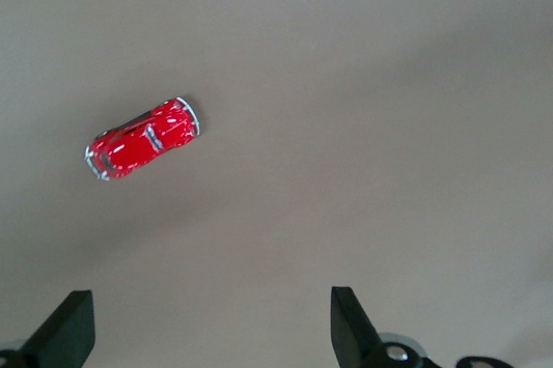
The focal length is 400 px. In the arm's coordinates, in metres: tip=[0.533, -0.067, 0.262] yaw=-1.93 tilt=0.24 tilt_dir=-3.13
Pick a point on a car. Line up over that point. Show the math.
Car: at (122, 149)
Going straight down, the gripper lands at: (205, 124)
Error right in the picture ~ -0.081 m
Error up in the picture ~ -0.012 m
Picture right, in the arm's axes = (cos(yaw), sin(yaw)) = (cos(-1.93), sin(-1.93)) = (-0.352, -0.936)
Picture up, in the arm's axes = (-sin(yaw), cos(yaw)) = (0.936, -0.352)
Move = error right * picture right + error up * picture up = -0.081 * (-0.352, -0.936) + (-0.012) * (0.936, -0.352) = (0.017, 0.080) m
Target = tip + move = (0.533, -0.067) + (0.017, 0.080) = (0.550, 0.013) m
Length of the move = sqrt(0.017**2 + 0.080**2) = 0.082 m
Lined up to begin with (within 0.02 m)? 0.082 >= 0.02, so no
